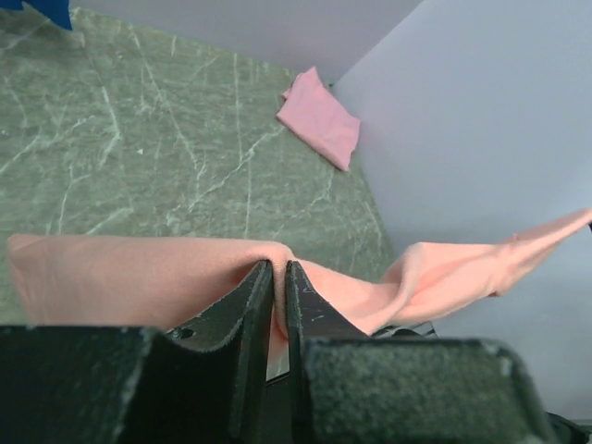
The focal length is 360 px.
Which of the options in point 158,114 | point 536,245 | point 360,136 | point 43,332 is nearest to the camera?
point 43,332

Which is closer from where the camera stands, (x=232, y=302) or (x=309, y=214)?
(x=232, y=302)

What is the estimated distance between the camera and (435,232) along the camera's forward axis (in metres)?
0.88

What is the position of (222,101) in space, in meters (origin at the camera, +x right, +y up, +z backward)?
(-0.152, 0.260, -0.762)

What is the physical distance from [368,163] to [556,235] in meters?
0.69

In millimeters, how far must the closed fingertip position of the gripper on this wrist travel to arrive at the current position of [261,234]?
545

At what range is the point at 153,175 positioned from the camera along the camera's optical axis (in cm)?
59.5

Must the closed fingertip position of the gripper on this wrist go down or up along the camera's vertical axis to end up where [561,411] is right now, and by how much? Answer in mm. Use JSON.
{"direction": "down", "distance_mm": 350}

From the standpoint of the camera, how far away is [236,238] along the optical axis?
652 mm

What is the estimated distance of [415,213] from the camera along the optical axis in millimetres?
916

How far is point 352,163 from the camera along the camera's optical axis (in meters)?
0.98

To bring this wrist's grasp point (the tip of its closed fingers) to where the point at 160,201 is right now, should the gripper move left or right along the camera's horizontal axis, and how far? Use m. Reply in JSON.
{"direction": "left", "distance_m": 0.212}

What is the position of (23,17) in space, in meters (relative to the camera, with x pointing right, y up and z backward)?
(-0.423, 0.323, -0.560)

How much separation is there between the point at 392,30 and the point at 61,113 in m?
0.81

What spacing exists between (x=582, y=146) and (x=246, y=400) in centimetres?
82.4

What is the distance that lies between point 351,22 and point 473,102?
1.149ft

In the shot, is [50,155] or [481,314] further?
[481,314]

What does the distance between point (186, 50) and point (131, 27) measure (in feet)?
0.36

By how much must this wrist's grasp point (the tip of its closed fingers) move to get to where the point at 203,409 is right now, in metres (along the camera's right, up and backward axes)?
(-0.008, -0.009, 0.097)

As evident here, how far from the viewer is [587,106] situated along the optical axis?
0.66 meters

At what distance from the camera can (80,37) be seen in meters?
0.61

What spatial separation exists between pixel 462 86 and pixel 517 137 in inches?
6.88

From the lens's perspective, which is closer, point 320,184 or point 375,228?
point 320,184

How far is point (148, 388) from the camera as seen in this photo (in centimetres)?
3.4

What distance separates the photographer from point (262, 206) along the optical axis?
0.72 meters

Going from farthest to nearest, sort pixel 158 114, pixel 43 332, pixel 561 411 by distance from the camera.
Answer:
1. pixel 561 411
2. pixel 158 114
3. pixel 43 332

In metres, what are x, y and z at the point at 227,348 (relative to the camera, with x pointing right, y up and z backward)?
(-0.011, -0.021, -0.061)
